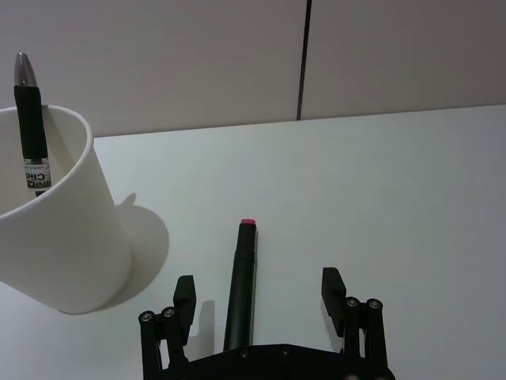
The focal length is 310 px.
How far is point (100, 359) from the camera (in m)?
0.195
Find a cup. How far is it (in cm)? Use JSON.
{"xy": [66, 255], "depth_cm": 16.1}
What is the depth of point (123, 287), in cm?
22.6
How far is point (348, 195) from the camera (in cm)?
28.3
